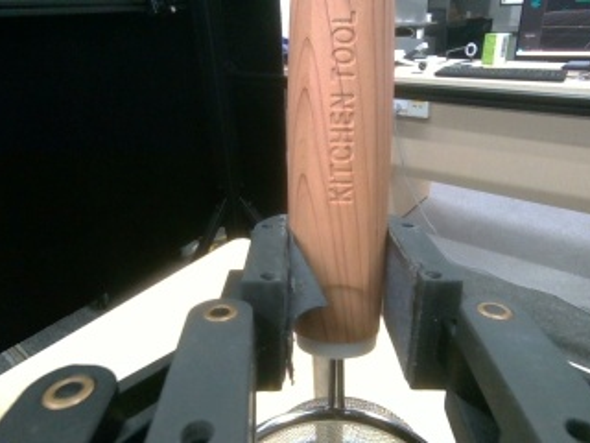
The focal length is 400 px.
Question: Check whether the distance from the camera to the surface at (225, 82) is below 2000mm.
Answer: yes

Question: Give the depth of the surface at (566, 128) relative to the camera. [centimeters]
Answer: 148.1cm

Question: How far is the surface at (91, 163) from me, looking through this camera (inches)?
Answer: 48.8in

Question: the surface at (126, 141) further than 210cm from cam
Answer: no

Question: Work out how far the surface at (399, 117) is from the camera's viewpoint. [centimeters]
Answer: 178.9cm

